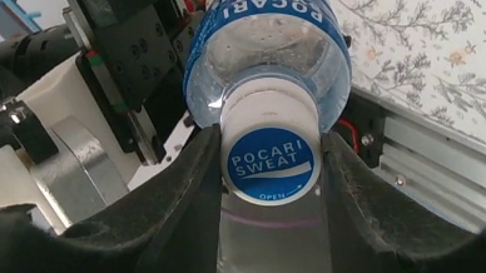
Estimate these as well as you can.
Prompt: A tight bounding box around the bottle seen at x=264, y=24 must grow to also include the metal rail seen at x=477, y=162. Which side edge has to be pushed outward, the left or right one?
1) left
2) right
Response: 2)

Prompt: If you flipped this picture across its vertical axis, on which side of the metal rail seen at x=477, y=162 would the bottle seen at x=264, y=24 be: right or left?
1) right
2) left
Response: 1)

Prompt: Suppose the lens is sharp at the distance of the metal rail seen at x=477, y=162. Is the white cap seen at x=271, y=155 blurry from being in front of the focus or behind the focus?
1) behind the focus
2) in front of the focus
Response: 2)

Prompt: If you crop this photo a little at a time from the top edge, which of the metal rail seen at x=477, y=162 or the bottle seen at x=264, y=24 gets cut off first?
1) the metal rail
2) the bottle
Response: 2)

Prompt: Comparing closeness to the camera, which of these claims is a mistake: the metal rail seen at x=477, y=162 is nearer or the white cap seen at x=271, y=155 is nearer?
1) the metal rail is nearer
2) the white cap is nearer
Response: 1)

